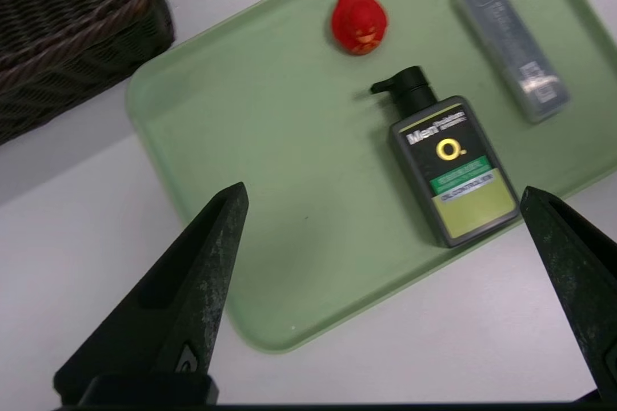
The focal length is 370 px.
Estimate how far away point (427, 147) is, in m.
0.269
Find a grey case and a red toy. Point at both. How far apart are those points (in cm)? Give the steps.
Grey case: pixel (512, 63), depth ≈ 29.5 cm
Red toy: pixel (359, 25), depth ≈ 28.0 cm
Difference in the image plane ≈ 12.6 cm
Depth difference = 29.5 − 28.0 = 1.5 cm
Total distance = √(difference in the image plane² + depth difference²) = √(12.6² + 1.5²) = 12.7 cm
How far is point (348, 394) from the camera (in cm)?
29.1
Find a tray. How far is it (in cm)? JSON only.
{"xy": [178, 142], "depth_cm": 31.2}
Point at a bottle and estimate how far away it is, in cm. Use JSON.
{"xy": [453, 166], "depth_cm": 26.7}
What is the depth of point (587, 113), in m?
0.305
